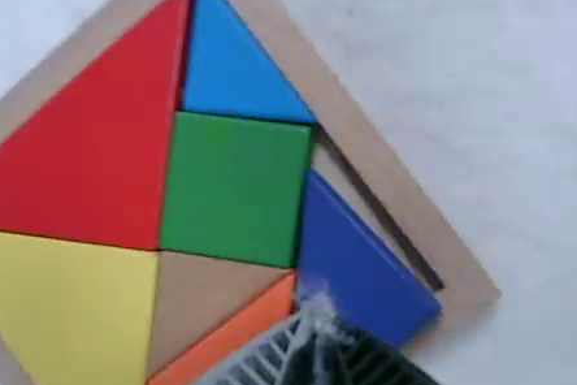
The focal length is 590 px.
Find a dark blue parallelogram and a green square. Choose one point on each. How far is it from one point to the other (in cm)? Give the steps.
Dark blue parallelogram: at (358, 267), depth: about 14.3 cm
Green square: at (237, 187), depth: about 14.4 cm
Difference across the image: about 3.5 cm
Depth difference = 14.4 - 14.3 = 0.1 cm
Total distance = sqrt(difference across the image^2 + depth difference^2) = sqrt(3.5^2 + 0.1^2) = 3.5 cm
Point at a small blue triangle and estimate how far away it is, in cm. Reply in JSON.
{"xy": [229, 63], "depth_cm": 14.4}
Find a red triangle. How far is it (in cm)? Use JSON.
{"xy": [81, 147], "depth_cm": 15.1}
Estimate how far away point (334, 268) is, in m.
0.14
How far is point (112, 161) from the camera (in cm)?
15.0
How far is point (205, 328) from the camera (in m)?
0.15
